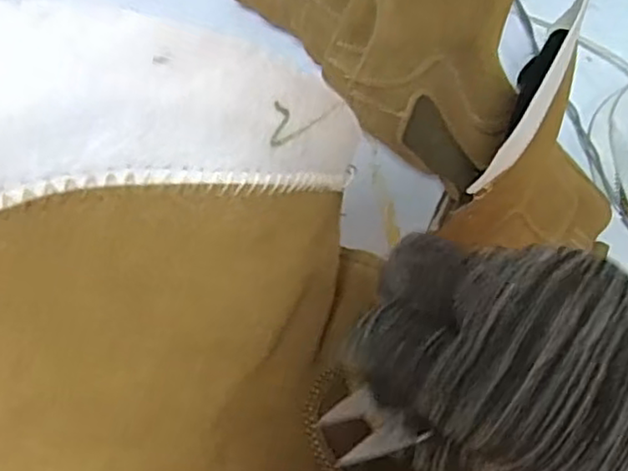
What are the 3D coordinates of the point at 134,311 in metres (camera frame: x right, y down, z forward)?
(-0.042, 0.019, 0.173)

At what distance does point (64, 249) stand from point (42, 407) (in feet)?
0.17

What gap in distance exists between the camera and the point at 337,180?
0.20 metres

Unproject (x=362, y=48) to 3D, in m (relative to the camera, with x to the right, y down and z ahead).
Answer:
(0.042, -0.147, 0.554)

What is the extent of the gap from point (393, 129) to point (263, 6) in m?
0.17

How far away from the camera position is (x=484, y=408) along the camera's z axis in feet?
0.57

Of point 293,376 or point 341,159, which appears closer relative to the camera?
point 341,159

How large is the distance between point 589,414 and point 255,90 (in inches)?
4.72

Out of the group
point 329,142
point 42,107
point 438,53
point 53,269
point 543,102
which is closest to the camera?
point 42,107

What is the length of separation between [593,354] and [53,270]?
0.14 meters

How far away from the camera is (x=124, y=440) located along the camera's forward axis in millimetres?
197

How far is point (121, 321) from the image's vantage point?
0.17 meters

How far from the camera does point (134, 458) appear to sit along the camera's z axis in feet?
0.67

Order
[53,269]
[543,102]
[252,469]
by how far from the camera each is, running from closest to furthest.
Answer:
[53,269] < [252,469] < [543,102]

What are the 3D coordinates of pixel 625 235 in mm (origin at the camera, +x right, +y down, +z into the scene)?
(307, -2, 619)

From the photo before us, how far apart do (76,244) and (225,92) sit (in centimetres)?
4.5

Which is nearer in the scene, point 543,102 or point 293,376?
point 293,376

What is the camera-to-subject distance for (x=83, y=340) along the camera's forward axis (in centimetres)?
17.2

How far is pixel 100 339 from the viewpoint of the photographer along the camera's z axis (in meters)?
0.17

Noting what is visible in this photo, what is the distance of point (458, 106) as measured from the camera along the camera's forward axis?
0.58 m

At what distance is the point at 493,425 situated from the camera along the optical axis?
174mm

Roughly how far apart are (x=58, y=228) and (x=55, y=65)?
0.04 metres

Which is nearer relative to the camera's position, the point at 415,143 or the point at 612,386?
the point at 612,386
